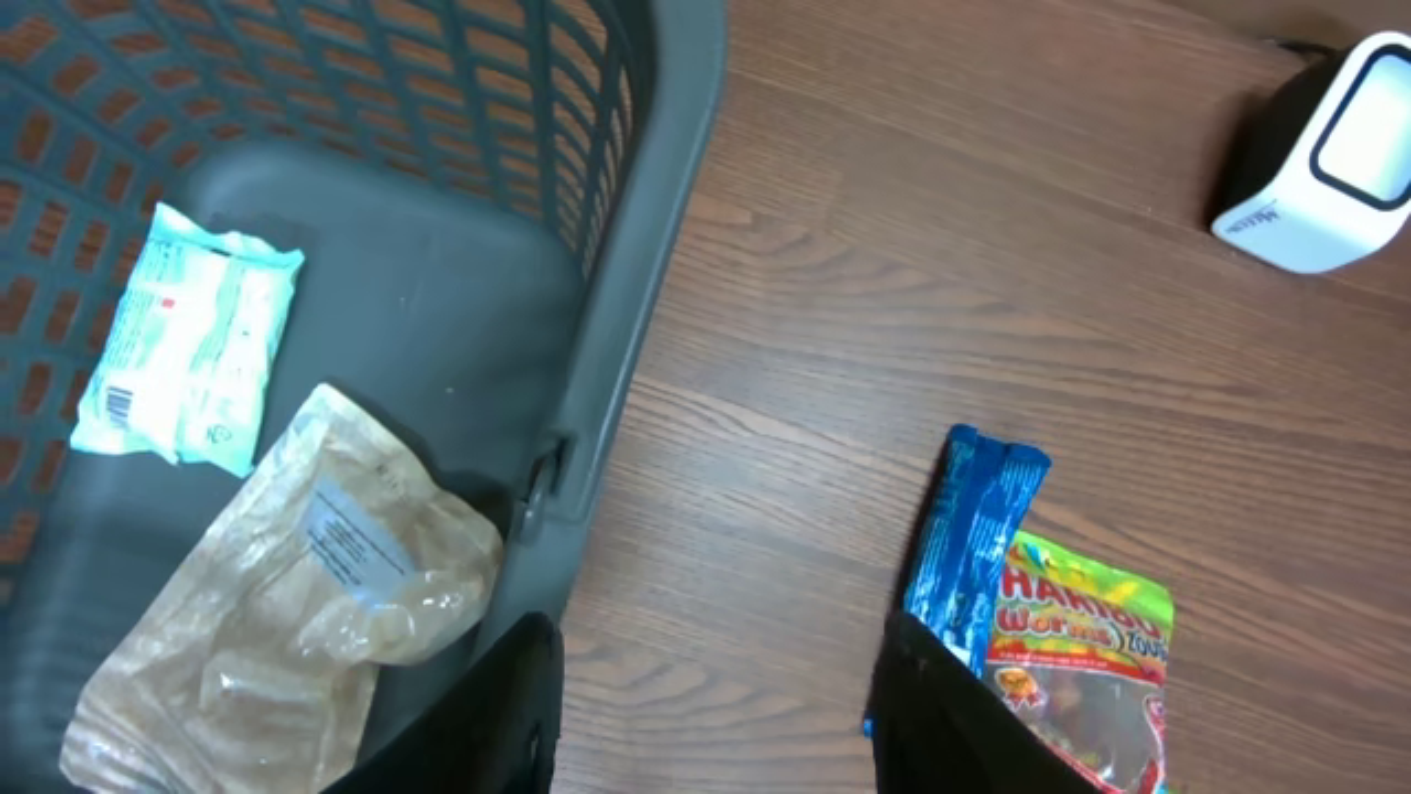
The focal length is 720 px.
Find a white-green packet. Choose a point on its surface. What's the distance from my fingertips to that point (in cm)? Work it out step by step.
Where the fingertips would meet: at (701, 652), depth ~ 9.5 cm
White-green packet: at (190, 331), depth ~ 36.2 cm
Forward = object depth - fingertip depth = 36.2 - 9.5 = 26.7 cm
Right of the fingertips ~ -26.3 cm
Down from the fingertips ~ -6.8 cm
Distance = sqrt(forward**2 + right**2 + down**2) = sqrt(26.7**2 + (-26.3)**2 + (-6.8)**2) = 38.1 cm
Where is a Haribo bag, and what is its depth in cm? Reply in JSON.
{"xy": [1085, 660], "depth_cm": 40.9}
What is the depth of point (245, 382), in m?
0.37
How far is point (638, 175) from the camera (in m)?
0.17
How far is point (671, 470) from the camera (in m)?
0.44
